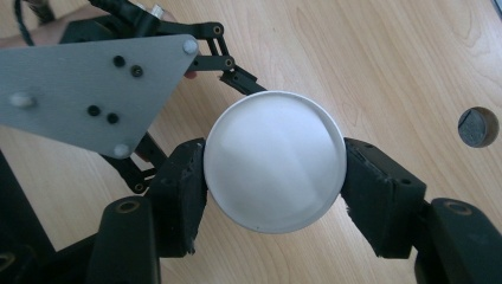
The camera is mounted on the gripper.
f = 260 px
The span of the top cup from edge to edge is 2.0 in.
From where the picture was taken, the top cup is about 3.7 in away.
